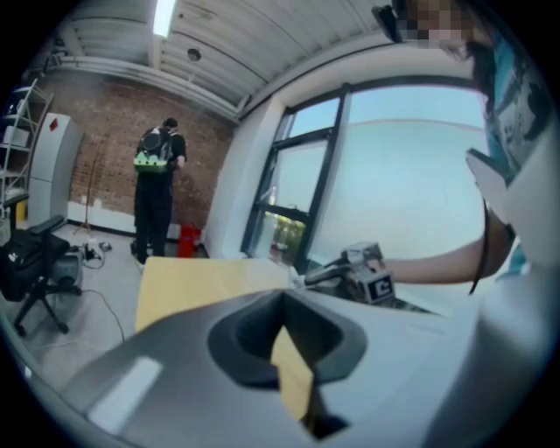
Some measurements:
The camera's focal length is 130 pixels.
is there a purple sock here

No

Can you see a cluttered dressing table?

No

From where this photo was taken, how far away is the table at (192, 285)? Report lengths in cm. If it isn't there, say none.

34 centimeters

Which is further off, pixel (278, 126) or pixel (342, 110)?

Pixel (278, 126)

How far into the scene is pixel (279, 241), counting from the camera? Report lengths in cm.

157 centimeters

